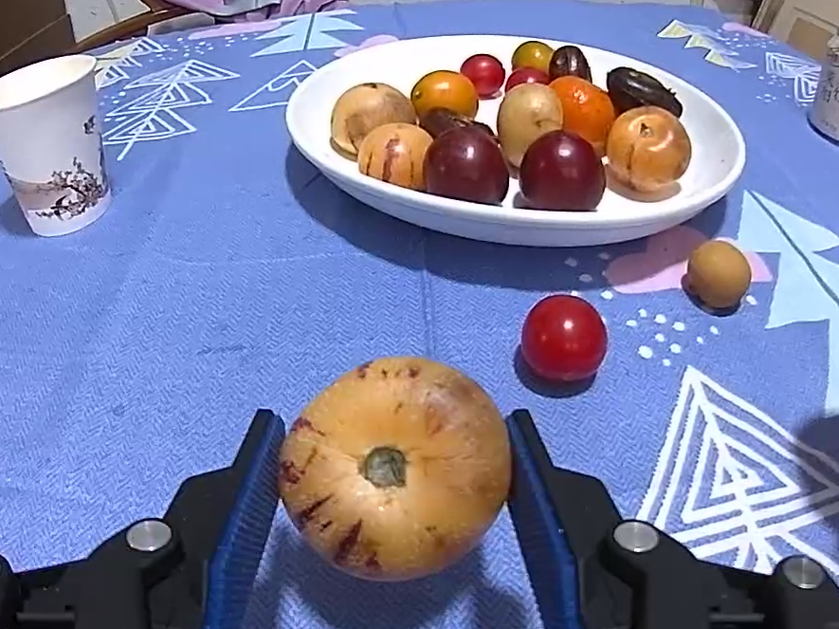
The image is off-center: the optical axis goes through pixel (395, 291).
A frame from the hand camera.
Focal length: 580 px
Input: What are the coordinates, in metres, of the paper cup in a camera-centered frame with axes x right, y down, z forward?
Output: (-0.173, -0.063, 0.252)
